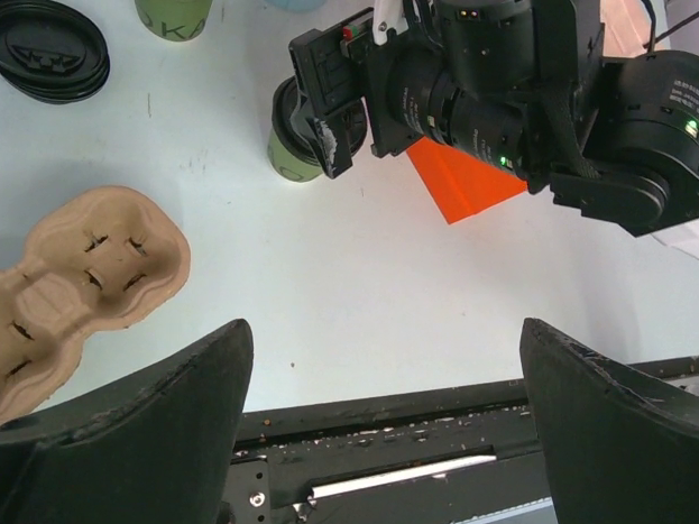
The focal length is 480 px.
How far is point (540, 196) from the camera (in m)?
0.690
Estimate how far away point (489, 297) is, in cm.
62.8
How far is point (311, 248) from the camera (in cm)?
53.6
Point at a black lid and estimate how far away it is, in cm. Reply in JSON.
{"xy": [46, 47], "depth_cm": 43.1}
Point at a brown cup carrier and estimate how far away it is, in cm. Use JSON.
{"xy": [2, 322], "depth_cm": 38.3}
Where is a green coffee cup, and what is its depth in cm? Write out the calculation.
Location: (184, 21)
Edge pixels: (141, 20), (205, 20)
Span in the image = 205 - 141 = 64 px
True span: about 6.1 cm
Distance from the camera = focal length * true span / span in the image = 480 * 6.1 / 64 = 45.8 cm
